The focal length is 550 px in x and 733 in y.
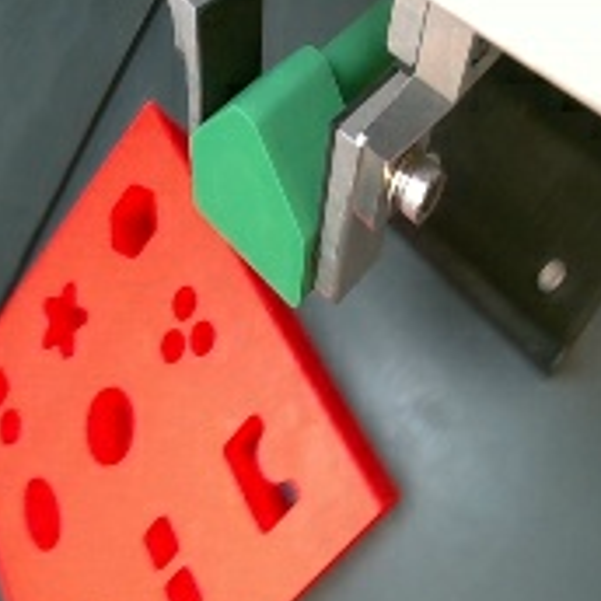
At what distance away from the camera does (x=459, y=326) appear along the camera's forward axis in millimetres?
305

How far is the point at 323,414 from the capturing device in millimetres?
275

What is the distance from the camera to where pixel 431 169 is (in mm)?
120

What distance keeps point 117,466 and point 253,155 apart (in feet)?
0.750

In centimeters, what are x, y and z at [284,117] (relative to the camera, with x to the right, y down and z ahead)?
(-0.4, -3.4, 13.5)

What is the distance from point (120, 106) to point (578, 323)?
12.83 inches

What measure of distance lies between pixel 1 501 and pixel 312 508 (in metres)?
0.221

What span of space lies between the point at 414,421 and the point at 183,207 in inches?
6.29

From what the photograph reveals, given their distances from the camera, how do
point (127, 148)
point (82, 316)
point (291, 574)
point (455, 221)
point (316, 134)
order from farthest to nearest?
point (82, 316) > point (127, 148) > point (455, 221) > point (291, 574) > point (316, 134)

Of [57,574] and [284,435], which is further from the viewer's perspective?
[57,574]

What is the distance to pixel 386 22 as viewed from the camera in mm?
177

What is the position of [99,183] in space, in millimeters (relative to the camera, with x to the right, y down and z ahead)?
(-131, -57, 345)

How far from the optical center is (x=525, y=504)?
28.4 cm

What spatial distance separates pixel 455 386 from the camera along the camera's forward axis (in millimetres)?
302

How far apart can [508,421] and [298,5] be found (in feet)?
0.764

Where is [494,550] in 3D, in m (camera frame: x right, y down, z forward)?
(0.098, 0.095, 0.286)

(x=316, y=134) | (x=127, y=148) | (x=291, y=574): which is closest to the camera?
(x=316, y=134)

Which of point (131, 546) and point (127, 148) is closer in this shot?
point (131, 546)

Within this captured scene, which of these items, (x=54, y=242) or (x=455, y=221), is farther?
(x=54, y=242)

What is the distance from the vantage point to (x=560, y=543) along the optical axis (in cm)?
27.7

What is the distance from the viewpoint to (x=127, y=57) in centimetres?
41.4

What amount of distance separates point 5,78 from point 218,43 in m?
0.318

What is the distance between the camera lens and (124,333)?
12.78 inches
